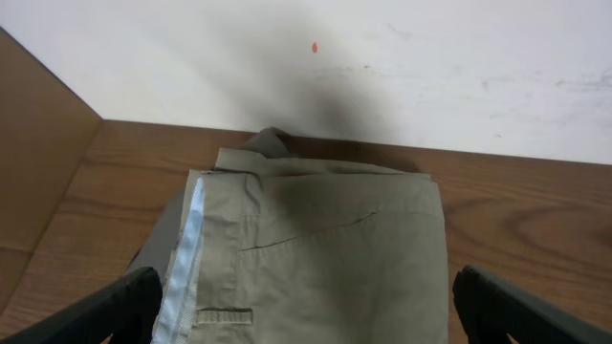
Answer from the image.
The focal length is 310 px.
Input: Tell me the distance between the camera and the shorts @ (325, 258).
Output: about 30.6 centimetres
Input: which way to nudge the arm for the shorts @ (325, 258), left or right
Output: right
